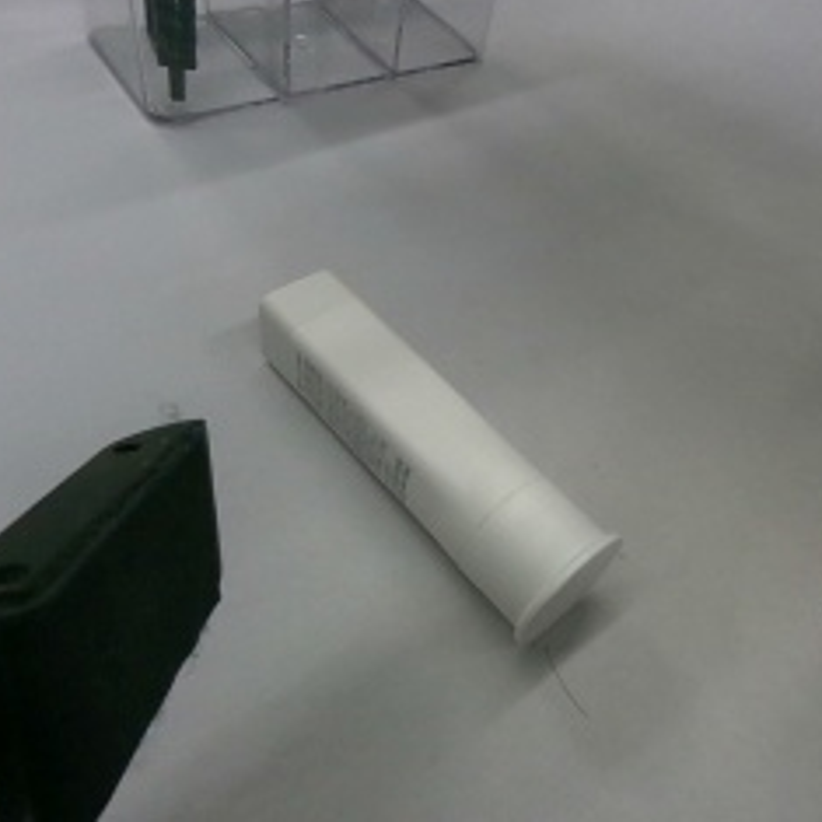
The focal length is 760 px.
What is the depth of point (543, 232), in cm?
22.5
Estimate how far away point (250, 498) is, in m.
0.153
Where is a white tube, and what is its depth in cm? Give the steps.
Position in the image: (428, 449)
Edges: (270, 292), (576, 599)
Apparent size = √((576 − 270)² + (599 − 292)²) = 433 px
True size ≈ 8.9 cm
Distance = focal length × true size ÷ apparent size = 760 × 8.9 ÷ 433 = 15.6 cm
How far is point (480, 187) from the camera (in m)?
0.234
